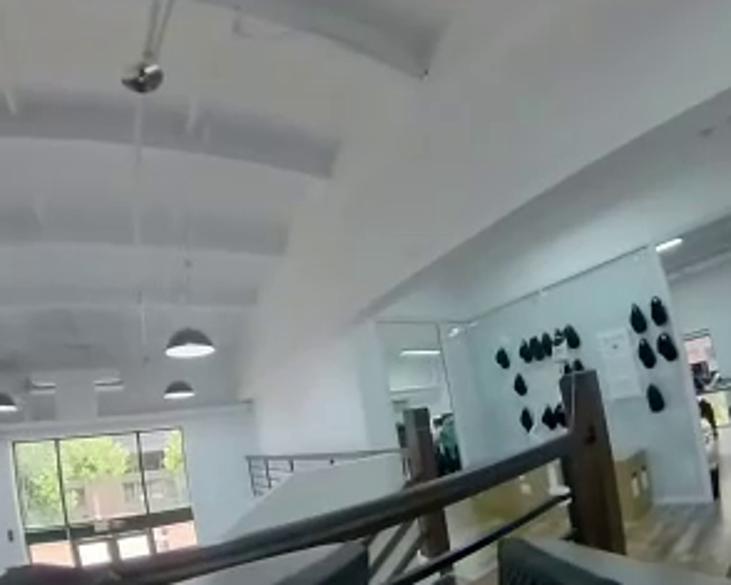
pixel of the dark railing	(384, 511)
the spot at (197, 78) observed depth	2.58 m
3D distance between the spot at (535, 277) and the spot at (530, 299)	0.25 m
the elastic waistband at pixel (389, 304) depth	no elastic waistband in this image
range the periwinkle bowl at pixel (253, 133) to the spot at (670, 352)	not in view
